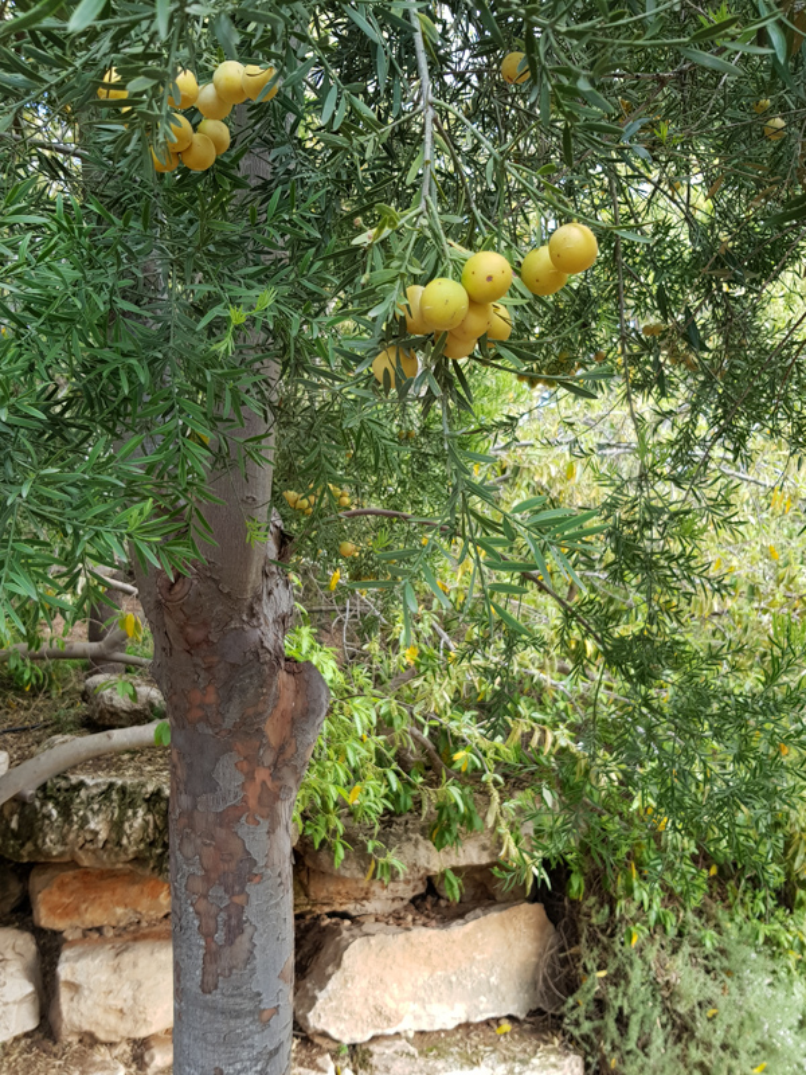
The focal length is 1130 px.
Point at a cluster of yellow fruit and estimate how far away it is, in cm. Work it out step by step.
Location: (482, 297)
Edge pixels: (372, 364), (593, 235)
Size in pixels = √((593 - 372)² + (364 - 235)²) = 256 px
Physical size ≈ 12.4 cm
Distance from the camera = focal length × physical size / size in pixels = 1130 × 12.4 / 256 = 54.7 cm
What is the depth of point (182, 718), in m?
1.140
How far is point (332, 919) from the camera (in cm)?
173.8
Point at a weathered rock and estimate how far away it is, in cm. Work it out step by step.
Location: (426, 973)
Edge pixels: (297, 997), (547, 952)
Size in pixels = √((547 - 297)² + (997 - 952)²) = 254 px
Physical size ≈ 38.0 cm
Distance from the camera = focal length × physical size / size in pixels = 1130 × 38.0 / 254 = 169.1 cm
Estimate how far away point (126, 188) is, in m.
0.708
